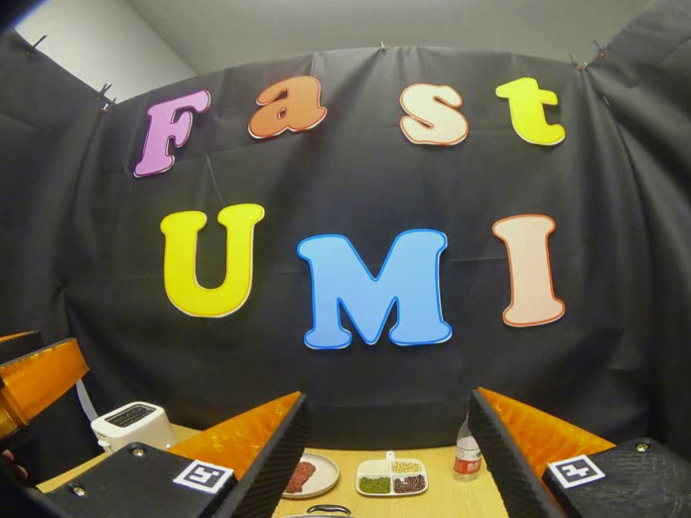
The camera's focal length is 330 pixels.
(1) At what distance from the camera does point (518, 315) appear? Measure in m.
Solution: About 0.667 metres.
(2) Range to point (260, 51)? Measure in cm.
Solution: Maybe 201.7 centimetres.
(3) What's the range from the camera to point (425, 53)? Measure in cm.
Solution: The depth is 76.8 centimetres.
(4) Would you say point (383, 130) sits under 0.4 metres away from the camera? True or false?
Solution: false
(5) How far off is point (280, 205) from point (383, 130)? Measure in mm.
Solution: It comes to 337 millimetres.
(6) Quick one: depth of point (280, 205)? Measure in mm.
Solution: Roughly 758 millimetres.
